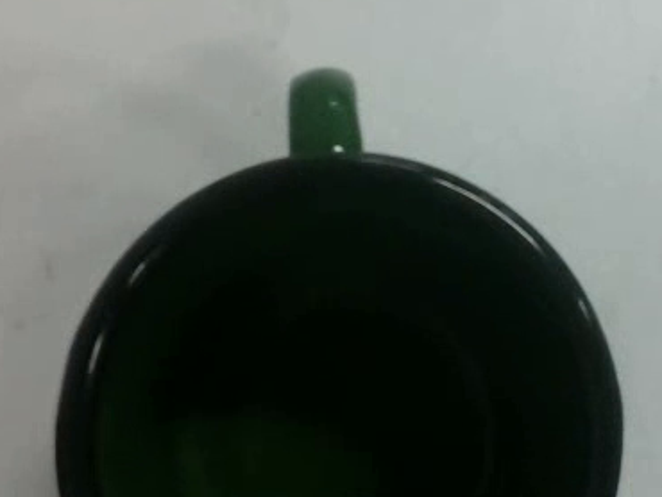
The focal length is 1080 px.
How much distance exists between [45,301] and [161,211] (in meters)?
0.034

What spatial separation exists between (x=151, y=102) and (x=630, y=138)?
4.54 inches

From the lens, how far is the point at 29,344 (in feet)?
0.830

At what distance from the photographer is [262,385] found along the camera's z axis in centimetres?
22.8

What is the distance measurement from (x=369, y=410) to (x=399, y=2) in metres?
0.102

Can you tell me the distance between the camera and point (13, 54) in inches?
10.42

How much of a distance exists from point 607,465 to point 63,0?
16.8cm

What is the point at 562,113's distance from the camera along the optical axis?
0.856ft

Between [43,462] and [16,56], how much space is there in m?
0.096

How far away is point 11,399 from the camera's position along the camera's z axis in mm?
251

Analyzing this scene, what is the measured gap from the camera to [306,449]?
0.230 metres

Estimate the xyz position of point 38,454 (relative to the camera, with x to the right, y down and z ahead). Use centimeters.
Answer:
(-6.6, 4.7, 24.9)

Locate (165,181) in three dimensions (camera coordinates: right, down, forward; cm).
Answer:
(-3.9, -1.6, 25.9)

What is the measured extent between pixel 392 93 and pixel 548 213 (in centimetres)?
4.7

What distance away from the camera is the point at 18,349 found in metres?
0.253

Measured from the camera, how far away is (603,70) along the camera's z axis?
0.263 meters

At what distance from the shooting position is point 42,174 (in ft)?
0.852

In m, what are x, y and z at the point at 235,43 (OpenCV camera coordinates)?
(-0.023, -0.049, 0.265)
